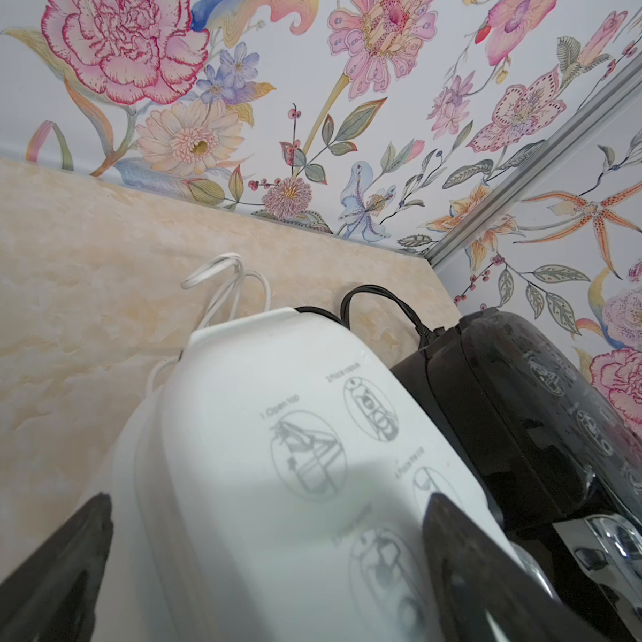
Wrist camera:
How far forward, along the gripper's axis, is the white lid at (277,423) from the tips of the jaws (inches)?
0.4 inches
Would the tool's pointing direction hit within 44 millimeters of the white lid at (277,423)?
Yes
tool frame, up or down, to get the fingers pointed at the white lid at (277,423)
Up
